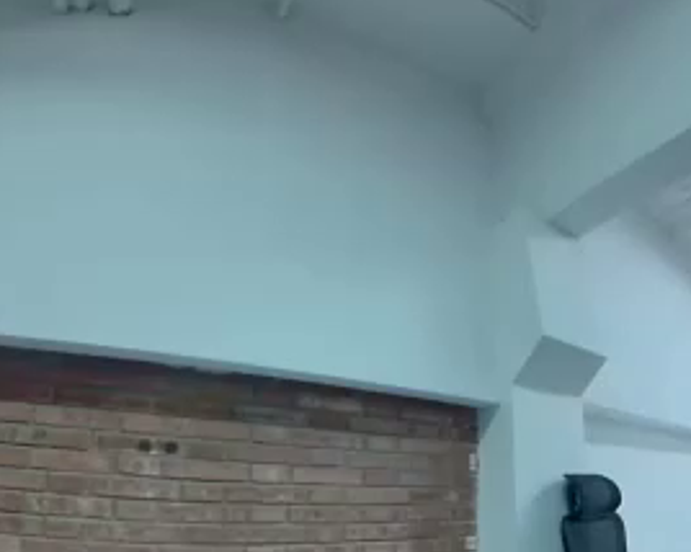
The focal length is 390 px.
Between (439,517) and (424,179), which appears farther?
(424,179)

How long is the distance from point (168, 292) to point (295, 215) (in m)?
0.461

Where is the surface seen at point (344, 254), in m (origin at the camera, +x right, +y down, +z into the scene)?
(-0.004, -0.070, 1.284)

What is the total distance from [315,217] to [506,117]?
1256 mm

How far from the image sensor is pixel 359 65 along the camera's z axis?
185.1cm

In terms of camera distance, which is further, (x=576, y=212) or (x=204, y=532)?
(x=576, y=212)

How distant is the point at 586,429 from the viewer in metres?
1.546

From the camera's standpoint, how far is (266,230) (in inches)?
48.13

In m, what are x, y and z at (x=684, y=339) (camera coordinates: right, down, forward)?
(2.291, 0.245, 2.114)

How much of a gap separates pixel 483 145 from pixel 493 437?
141.1 cm

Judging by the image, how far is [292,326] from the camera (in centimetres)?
109.9

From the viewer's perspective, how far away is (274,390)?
1121 millimetres

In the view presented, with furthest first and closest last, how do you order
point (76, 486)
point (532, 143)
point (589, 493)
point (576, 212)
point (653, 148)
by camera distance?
point (532, 143), point (576, 212), point (653, 148), point (589, 493), point (76, 486)

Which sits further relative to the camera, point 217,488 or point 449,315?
point 449,315

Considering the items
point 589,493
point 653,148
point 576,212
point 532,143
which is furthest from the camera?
point 532,143

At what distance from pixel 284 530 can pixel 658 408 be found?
201.7 centimetres

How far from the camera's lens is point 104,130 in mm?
1210

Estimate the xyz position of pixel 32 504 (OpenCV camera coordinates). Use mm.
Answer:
(-826, 494, 739)

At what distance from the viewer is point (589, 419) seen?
1.535 metres

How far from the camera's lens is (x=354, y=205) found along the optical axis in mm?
1402

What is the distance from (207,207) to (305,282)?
36.6cm

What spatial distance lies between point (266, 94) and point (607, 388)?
6.118 feet

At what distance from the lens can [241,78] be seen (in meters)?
1.524
